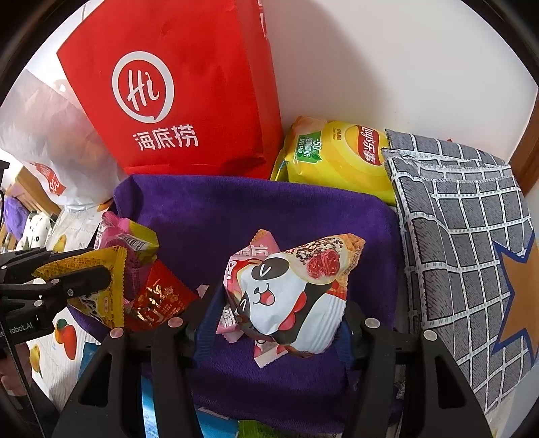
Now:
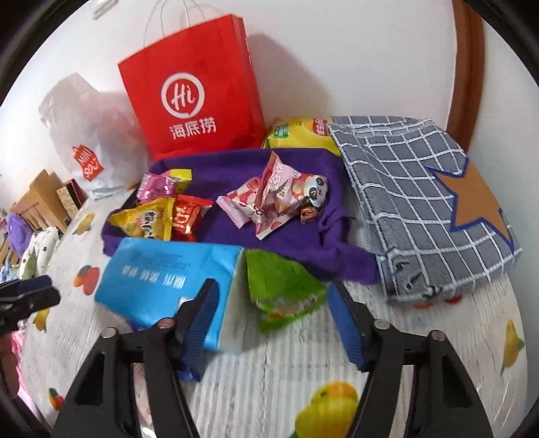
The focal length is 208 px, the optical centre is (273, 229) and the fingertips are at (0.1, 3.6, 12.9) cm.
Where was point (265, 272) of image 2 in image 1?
out of view
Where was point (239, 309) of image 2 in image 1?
out of view
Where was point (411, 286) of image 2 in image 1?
out of view
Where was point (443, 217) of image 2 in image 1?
[493, 333]
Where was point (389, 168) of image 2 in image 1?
[457, 246]
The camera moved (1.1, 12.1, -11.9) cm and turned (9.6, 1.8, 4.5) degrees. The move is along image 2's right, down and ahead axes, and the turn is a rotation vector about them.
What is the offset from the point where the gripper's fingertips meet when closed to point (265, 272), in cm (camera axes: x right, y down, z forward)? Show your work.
Same point in image 1: out of view, so can't triangulate
Depth ≈ 14.5 cm
Right of the camera = (x - centre x) · depth / focal length = (265 - 273) · 14.5 / 208 = -0.6 cm
Down from the camera = (y - centre y) · depth / focal length = (272 - 229) · 14.5 / 208 = 3.0 cm
Offset = (right, down, depth) - fingertips = (-0.6, 3.0, 14.5) - (0.1, 3.6, 12.9) = (-0.7, -0.6, 1.6) cm
If I closed now, would that point be between the fingertips? no
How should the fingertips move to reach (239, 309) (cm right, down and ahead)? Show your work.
Same point in image 1: out of view, so can't triangulate
Depth ≈ 15.5 cm
Right of the camera ≈ -2.7 cm
Down from the camera ≈ 6.4 cm
Offset = (right, down, depth) - fingertips = (-2.7, 6.4, 15.5) - (0.1, 3.6, 12.9) = (-2.8, 2.8, 2.6) cm
If I closed now, would that point be between the fingertips? no
